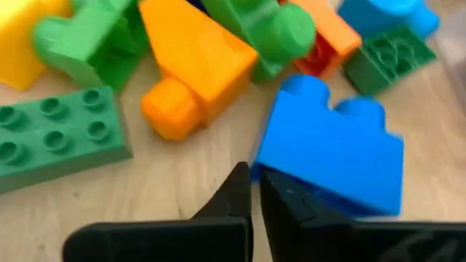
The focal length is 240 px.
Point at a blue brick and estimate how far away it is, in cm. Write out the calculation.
Pixel: (332, 148)
Endpoints: (268, 121), (402, 172)
Apparent size = √((402 - 268)² + (172 - 121)²) = 143 px
Real size ≈ 6.3 cm
Depth = focal length × real size / apparent size = 240 × 6.3 / 143 = 10.6 cm
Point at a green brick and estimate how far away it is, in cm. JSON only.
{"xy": [63, 135], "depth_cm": 9.6}
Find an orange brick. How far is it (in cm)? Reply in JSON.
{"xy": [206, 59], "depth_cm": 10.7}
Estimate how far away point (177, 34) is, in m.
0.110
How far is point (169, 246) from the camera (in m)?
0.037
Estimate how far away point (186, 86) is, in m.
0.103
